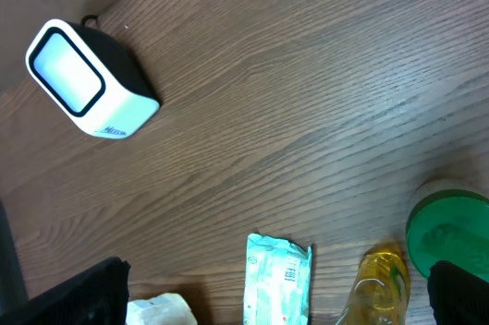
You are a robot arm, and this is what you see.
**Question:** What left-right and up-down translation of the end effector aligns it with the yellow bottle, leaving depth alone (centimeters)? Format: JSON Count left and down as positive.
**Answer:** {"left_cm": -6, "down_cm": 11}

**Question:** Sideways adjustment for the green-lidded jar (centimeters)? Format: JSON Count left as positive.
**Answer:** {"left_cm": -11}

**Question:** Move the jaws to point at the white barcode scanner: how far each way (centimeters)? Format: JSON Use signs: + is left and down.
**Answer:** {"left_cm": 23, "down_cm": -3}

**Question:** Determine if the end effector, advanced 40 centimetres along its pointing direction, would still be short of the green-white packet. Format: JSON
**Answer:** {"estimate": false}

